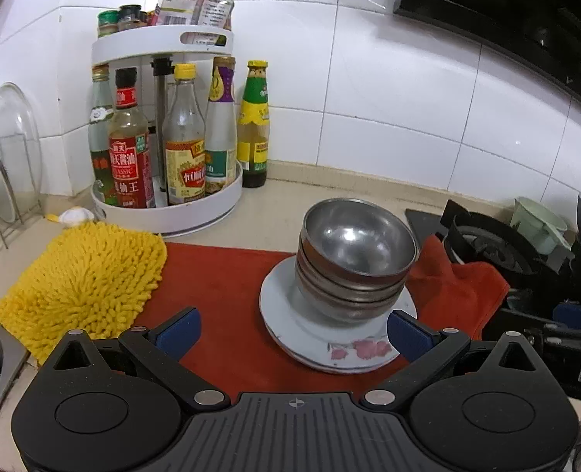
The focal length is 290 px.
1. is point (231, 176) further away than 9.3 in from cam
yes
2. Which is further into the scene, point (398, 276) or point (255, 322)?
point (255, 322)
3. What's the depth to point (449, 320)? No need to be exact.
12 in
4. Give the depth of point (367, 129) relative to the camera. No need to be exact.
23 in
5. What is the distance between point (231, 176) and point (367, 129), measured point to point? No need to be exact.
12 in
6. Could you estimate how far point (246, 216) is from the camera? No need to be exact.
20 in
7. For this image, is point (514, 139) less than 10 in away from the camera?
no
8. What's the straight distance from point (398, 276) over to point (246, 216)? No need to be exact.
13 in
